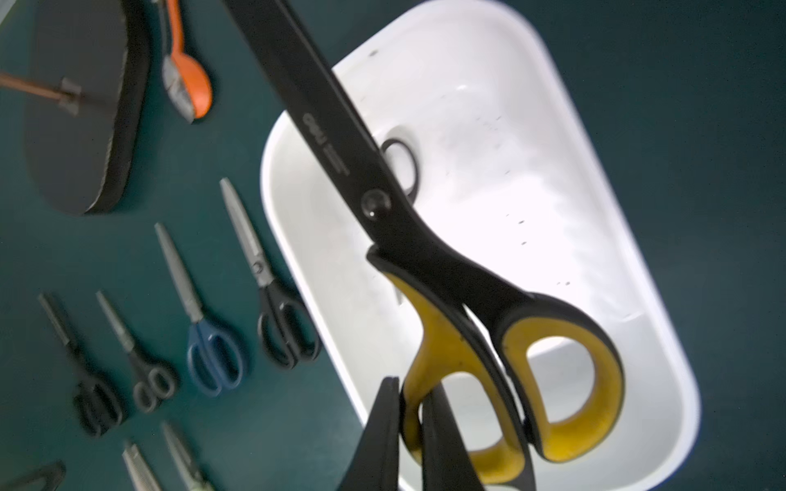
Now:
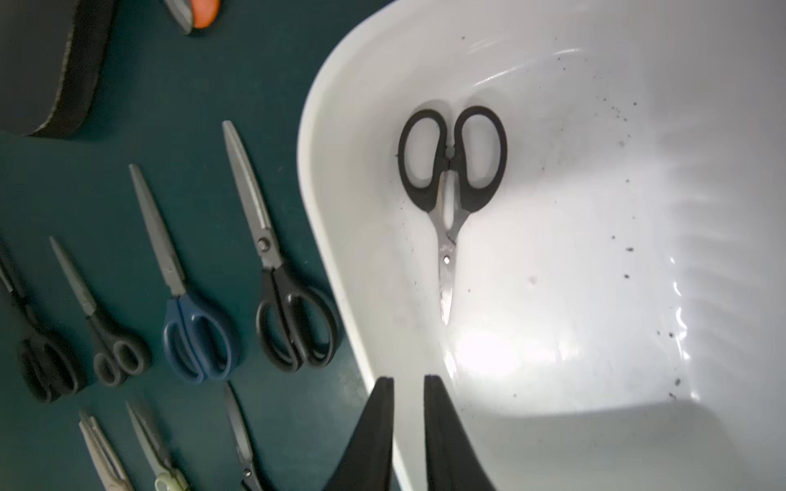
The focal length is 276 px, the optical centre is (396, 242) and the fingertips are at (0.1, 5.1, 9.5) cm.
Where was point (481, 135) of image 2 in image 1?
[400, 158]
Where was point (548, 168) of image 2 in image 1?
[451, 173]
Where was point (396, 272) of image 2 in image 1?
[354, 271]
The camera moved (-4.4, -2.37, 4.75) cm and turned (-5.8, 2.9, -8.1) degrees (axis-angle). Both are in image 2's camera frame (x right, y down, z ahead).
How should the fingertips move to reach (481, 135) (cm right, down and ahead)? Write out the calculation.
In image 1: (400, 158)
Lens distortion: small
With the camera's turn undone = (400, 158) rotated by (5.8, -2.9, 8.1) degrees = (400, 127)
Parallax in x = 400 - 481 = -81 px
Pixels from centre = 400 - 396 = 4 px
Depth = (focal length * move right - pixels from centre * move ahead) / parallax = (276 * (-4.4) - 4 * 4.75) / (-81) = (-1214.4 - 19) / (-81) = -1233.4 / (-81) = 15.2 cm
Right of the camera ~ 4.7 cm
Down from the camera ~ -5.5 cm
From the fingertips = (right, down, depth) - fingertips = (4.7, -5.5, 15.2) - (0.1, 5.1, 9.5) = (4.6, -10.6, 5.7) cm
Between the fingers? no
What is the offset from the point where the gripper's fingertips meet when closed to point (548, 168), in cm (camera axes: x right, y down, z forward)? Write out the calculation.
In image 1: (451, 173)
Lens distortion: small
With the camera's turn undone = (451, 173) rotated by (5.8, -2.9, 8.1) degrees = (449, 151)
Parallax in x = 449 - 548 = -99 px
Pixels from centre = 449 - 396 = 53 px
Depth = (focal length * move right - pixels from centre * move ahead) / parallax = (276 * (-4.4) - 53 * 4.75) / (-99) = (-1214.4 - 251.75) / (-99) = -1466.15 / (-99) = 14.8 cm
Right of the camera ~ 8.2 cm
Down from the camera ~ -3.7 cm
From the fingertips = (right, down, depth) - fingertips = (8.2, -3.7, 14.8) - (0.1, 5.1, 9.5) = (8.1, -8.8, 5.3) cm
Between the fingers? no
